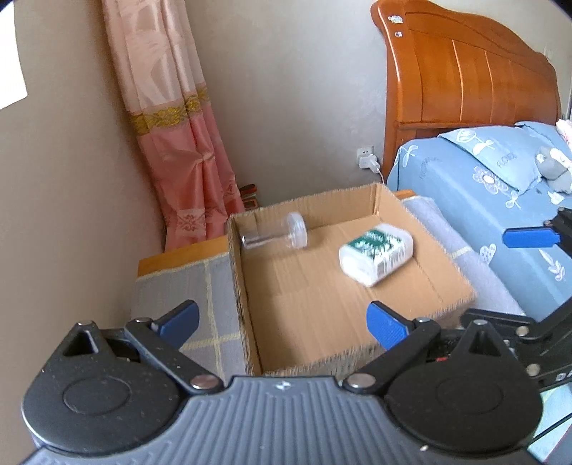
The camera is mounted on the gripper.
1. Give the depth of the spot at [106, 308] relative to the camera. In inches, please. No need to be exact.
14in.
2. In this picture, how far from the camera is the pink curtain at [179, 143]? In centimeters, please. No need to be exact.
63cm.
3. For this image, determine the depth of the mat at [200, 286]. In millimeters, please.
384mm.
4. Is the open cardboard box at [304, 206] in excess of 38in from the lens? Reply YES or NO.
NO.
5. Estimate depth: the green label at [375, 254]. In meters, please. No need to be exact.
0.31m.
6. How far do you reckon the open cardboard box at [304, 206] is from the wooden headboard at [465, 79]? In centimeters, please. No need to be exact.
110cm.
